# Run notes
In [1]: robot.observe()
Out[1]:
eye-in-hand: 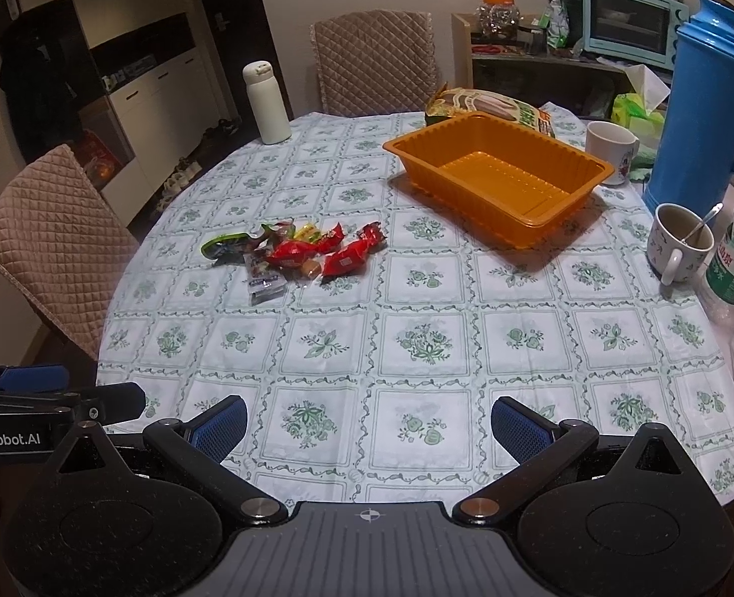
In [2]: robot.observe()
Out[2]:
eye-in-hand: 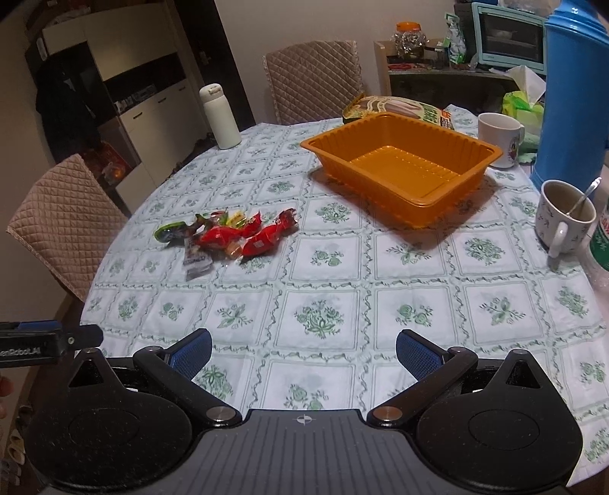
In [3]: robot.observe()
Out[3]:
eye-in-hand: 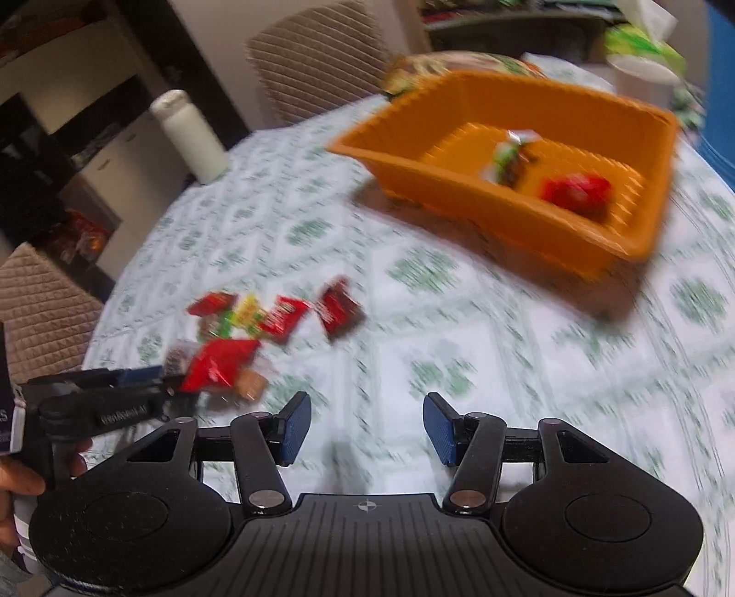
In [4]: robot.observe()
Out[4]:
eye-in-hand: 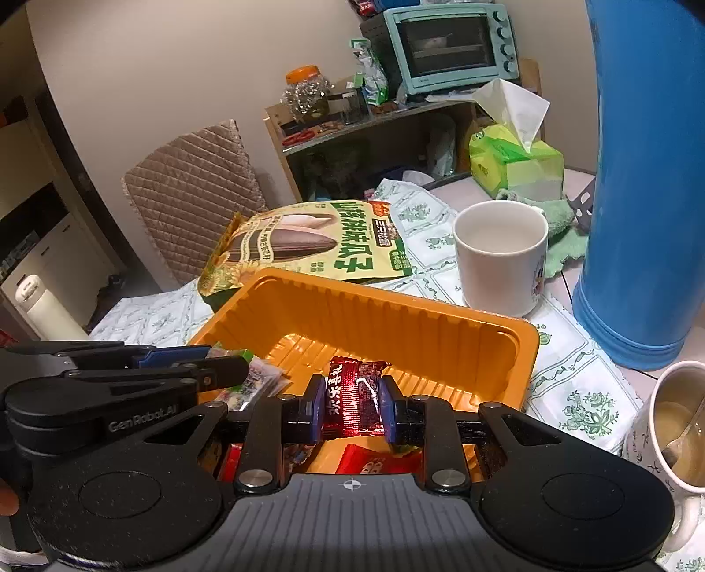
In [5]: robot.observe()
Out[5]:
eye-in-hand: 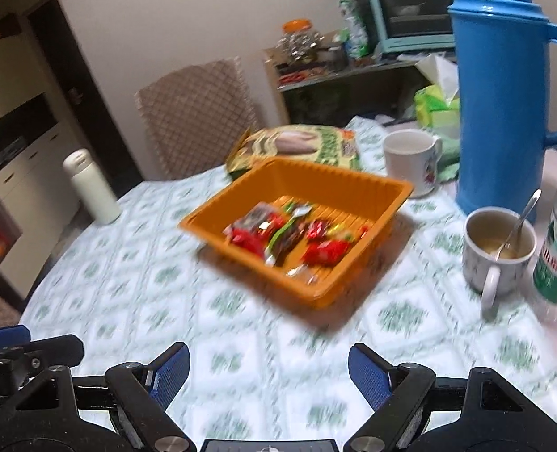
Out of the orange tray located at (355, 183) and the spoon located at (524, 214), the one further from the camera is the orange tray.
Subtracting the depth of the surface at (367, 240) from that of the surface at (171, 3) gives eighty-one centimetres.
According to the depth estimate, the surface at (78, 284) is fifty-six centimetres from the camera.
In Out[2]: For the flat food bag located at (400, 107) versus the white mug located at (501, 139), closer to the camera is the white mug.
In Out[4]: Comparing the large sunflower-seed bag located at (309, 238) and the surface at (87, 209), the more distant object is the surface at (87, 209).
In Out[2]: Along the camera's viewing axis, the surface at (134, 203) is two hundred eight centimetres out.
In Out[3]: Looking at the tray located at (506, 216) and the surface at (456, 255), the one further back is the surface at (456, 255).
